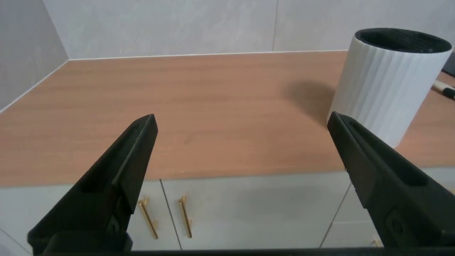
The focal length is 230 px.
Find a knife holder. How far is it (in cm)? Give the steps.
Position in the image: (387, 81)
Edge pixels: (347, 54), (425, 97)
Span in the image = sqrt((425 - 347)^2 + (97 - 54)^2) = 89 px
Actual span ≈ 14.6 cm
Depth = focal length * actual span / span in the image = 230 * 14.6 / 89 = 37.7 cm
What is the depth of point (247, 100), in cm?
62.4
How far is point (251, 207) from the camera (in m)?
0.531
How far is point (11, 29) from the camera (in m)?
0.636
